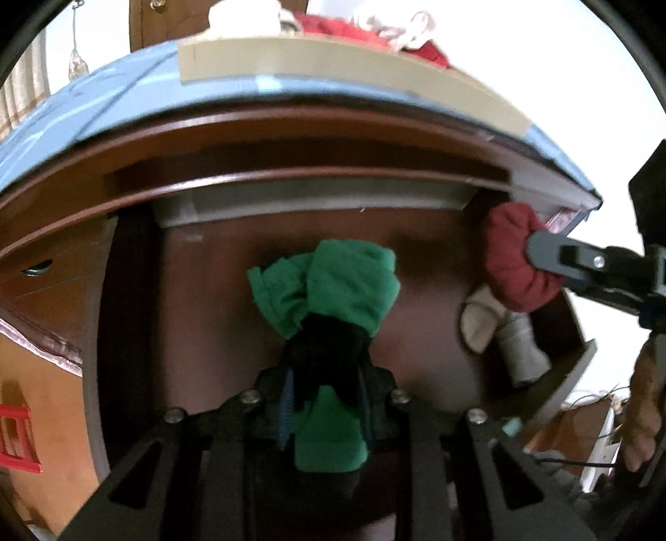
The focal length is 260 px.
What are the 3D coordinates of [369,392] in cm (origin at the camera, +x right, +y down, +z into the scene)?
(1.5, 3.8, 8.3)

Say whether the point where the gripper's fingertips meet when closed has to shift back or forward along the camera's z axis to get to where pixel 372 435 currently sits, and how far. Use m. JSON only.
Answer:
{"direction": "back", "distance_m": 0.064}

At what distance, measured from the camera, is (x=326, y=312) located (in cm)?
11.3

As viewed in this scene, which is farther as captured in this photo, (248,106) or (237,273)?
(237,273)

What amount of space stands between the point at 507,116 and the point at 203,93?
25.4cm

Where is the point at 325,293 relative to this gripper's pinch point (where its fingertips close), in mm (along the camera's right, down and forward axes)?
(0, -31, -17)

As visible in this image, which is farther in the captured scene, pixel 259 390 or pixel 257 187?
pixel 257 187

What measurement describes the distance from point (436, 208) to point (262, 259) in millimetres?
256

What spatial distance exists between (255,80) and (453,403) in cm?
32.4

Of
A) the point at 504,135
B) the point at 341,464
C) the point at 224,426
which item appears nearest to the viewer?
the point at 224,426

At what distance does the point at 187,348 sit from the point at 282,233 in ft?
0.509

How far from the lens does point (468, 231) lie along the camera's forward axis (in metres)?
0.338

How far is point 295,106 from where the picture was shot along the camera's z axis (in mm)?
121

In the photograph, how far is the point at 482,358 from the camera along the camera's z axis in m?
0.245

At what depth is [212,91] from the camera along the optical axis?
0.119 meters

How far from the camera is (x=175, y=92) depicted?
0.114 metres

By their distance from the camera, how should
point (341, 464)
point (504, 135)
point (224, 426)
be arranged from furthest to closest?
point (504, 135), point (341, 464), point (224, 426)

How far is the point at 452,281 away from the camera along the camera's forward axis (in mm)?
289

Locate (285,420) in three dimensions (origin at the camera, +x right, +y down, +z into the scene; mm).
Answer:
(-13, 45, 75)

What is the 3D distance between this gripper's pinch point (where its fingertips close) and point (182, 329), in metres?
0.148

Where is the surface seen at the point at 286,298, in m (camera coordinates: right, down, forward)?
(-0.020, 0.007, 0.131)

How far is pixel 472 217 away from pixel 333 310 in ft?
1.073

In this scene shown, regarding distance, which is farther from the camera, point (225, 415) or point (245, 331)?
point (245, 331)

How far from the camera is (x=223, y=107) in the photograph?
4.36 inches

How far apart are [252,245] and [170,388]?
0.536ft

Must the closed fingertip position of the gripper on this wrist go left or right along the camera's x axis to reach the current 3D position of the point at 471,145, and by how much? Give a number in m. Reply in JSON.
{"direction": "right", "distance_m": 0.115}

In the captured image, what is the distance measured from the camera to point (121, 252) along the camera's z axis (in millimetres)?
148
